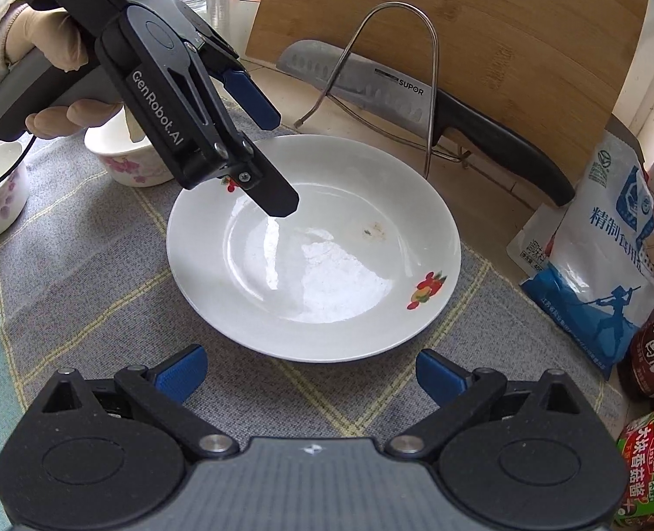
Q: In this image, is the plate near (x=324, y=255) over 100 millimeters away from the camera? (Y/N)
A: Y
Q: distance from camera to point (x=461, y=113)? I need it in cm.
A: 20.4
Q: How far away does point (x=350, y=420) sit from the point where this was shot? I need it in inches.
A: 6.0
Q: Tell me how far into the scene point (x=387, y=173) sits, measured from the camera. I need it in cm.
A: 23.2
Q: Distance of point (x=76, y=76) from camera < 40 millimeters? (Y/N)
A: N
